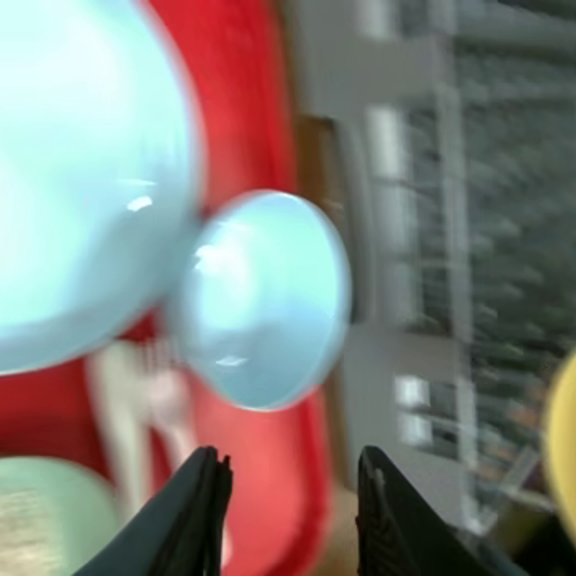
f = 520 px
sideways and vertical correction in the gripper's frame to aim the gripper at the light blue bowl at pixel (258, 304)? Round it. Move the gripper 0.02m left and 0.08m down.
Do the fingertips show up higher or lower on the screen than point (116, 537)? In the photo, the fingertips appear higher than point (116, 537).
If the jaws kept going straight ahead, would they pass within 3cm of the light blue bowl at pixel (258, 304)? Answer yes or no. No.
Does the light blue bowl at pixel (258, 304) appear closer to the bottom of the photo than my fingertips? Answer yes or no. No.
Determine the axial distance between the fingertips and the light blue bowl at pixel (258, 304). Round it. About 0.22m along the axis.
